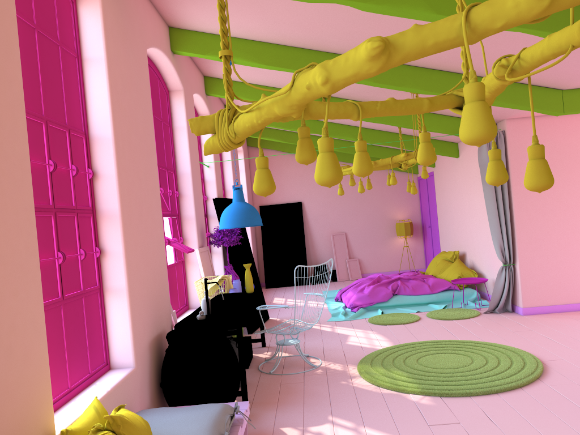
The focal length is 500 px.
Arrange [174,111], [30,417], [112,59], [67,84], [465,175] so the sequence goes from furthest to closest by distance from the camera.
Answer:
[465,175], [174,111], [112,59], [67,84], [30,417]

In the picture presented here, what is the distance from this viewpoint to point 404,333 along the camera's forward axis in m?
7.05

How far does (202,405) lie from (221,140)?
209 cm

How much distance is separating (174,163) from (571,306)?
6.08m

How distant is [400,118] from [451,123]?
793mm

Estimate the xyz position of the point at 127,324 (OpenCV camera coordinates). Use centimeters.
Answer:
(-125, 78, 386)

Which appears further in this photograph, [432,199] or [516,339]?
[432,199]

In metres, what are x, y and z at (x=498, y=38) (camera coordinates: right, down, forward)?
(1.94, -1.72, 4.68)

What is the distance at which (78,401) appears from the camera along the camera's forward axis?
3.17 meters

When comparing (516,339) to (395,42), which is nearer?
(395,42)

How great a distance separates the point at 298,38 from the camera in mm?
5567

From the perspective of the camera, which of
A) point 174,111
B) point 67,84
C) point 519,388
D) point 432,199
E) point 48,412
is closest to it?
point 48,412

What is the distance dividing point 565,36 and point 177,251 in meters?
5.15

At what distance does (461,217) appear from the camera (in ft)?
32.9

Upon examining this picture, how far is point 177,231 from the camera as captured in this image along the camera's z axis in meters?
6.34

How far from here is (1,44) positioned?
246 cm

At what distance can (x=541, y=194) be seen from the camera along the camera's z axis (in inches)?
293

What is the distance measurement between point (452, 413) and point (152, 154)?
3.53 m

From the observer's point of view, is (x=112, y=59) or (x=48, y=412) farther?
(x=112, y=59)

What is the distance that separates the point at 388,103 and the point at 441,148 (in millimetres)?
7791

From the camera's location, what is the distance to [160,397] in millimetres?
4378

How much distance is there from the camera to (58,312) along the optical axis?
10.5 feet

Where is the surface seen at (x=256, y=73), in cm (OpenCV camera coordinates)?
(-49, -217, 728)
